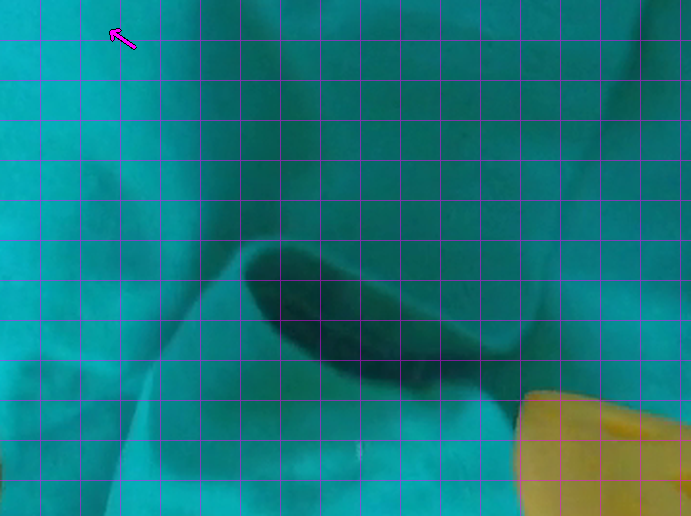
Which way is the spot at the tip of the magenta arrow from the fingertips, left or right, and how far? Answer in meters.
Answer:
left by 0.023
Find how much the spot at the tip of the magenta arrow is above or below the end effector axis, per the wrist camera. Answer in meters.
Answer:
up by 0.036
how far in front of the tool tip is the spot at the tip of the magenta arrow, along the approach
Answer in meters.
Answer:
0.052
